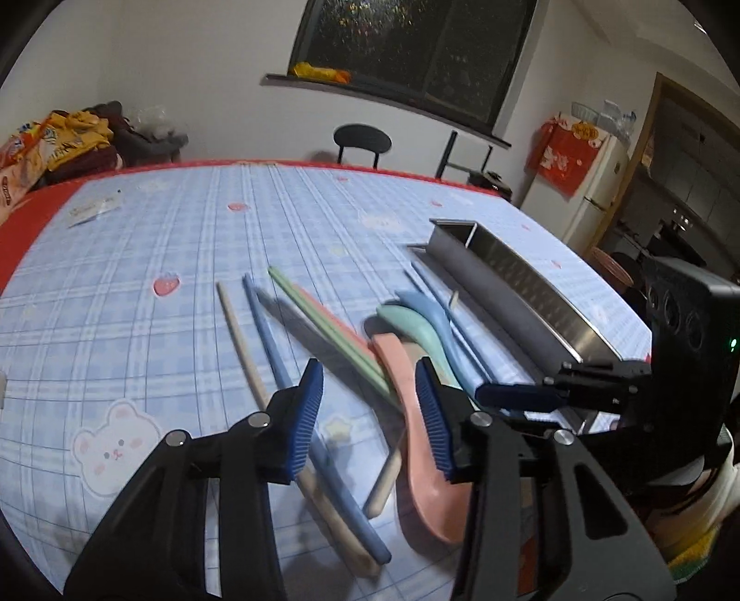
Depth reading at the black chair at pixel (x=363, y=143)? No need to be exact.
42 in
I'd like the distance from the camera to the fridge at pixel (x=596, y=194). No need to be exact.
53 in
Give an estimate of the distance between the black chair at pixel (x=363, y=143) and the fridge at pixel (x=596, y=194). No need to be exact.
61 in
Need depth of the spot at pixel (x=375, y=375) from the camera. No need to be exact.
7 in
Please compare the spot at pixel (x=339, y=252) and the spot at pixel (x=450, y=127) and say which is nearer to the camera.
The spot at pixel (x=339, y=252)
